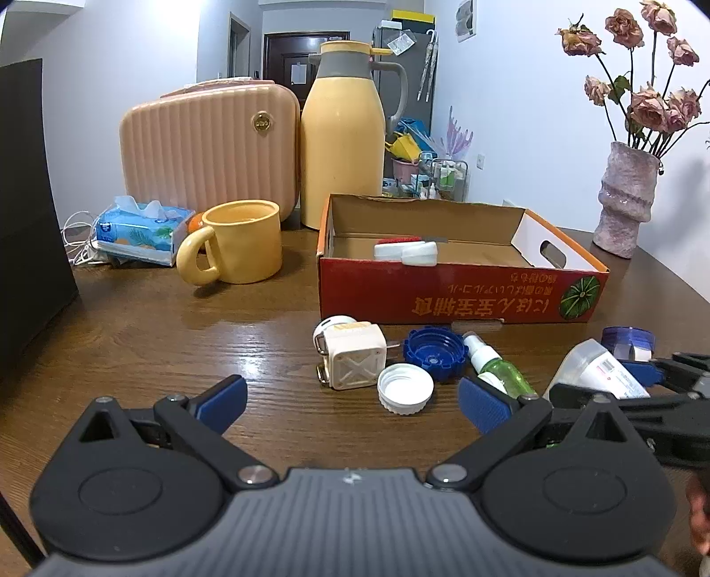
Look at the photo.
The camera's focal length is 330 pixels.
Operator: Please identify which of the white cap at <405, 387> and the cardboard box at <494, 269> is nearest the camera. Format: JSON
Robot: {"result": "white cap"}
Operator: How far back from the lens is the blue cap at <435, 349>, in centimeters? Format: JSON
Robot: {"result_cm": 28.5}
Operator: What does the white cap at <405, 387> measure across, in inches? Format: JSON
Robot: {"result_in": 1.6}
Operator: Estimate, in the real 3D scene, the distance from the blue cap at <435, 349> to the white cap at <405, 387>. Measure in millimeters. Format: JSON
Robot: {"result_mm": 63}
